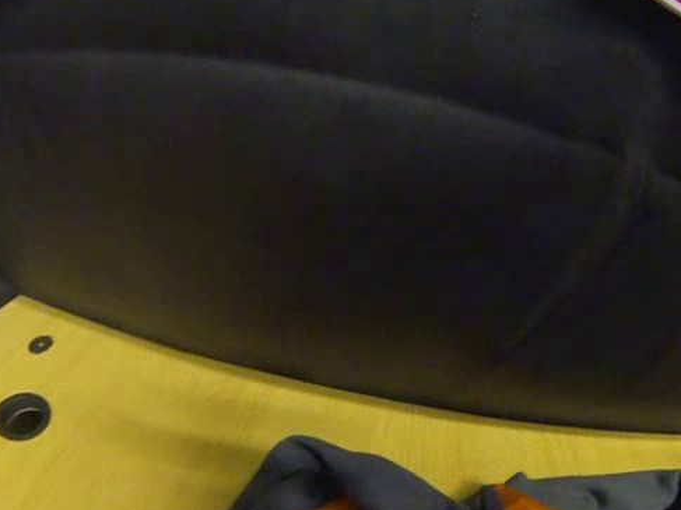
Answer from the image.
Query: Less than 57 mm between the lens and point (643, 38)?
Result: No.
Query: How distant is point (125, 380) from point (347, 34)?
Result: roughly 317 mm
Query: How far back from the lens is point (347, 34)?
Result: 150 mm, roughly.
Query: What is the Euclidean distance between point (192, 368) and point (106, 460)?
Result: Best guess: 115 mm.
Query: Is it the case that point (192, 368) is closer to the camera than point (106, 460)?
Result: No.
